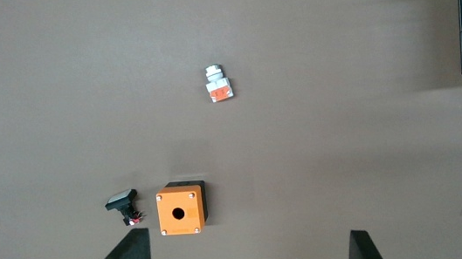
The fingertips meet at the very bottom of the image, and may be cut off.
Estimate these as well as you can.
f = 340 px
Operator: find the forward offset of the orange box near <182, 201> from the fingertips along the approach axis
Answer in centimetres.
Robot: 41.1 cm.
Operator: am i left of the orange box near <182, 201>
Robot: No.
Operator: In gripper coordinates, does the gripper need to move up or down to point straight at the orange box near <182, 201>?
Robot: Down.
